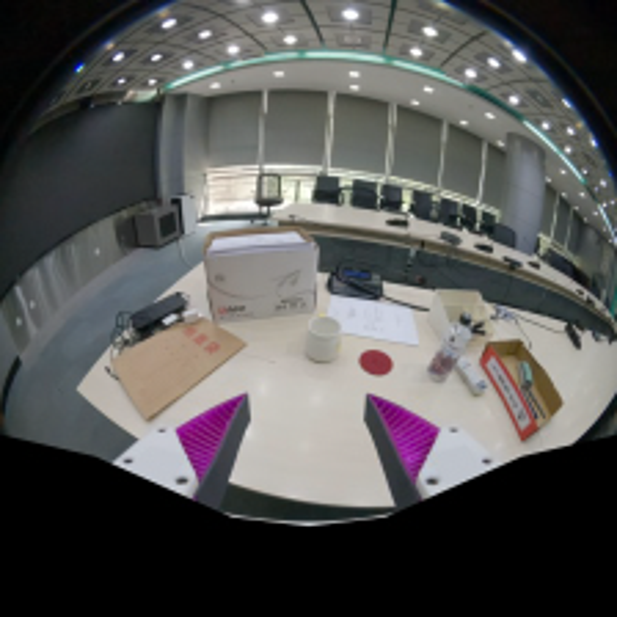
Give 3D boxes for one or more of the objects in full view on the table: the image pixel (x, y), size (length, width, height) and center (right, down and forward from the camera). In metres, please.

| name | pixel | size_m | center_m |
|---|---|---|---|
| white mug | [323, 334] | [0.085, 0.081, 0.087] | [0.037, 0.080, 0.600] |

